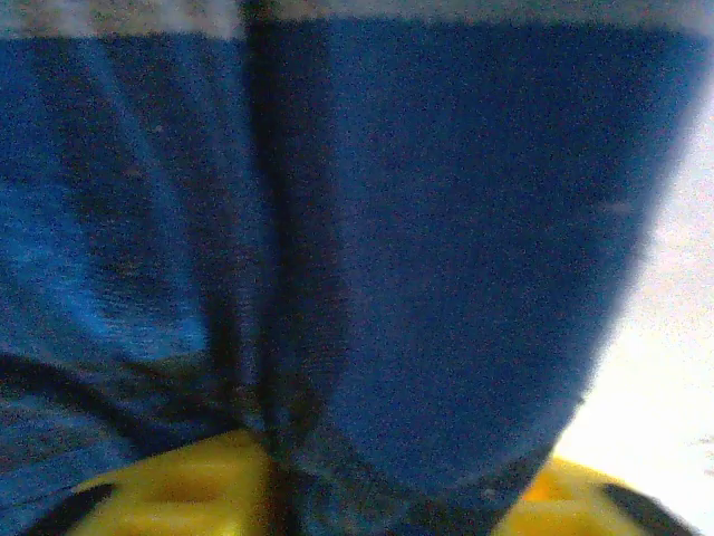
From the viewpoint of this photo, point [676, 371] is 78 millimeters away.
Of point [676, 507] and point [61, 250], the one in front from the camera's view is point [61, 250].
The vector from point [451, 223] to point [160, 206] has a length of 40 millimeters.
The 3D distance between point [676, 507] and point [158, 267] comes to 108 millimeters.
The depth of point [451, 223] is 60 millimeters.
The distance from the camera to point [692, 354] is 76 millimeters.
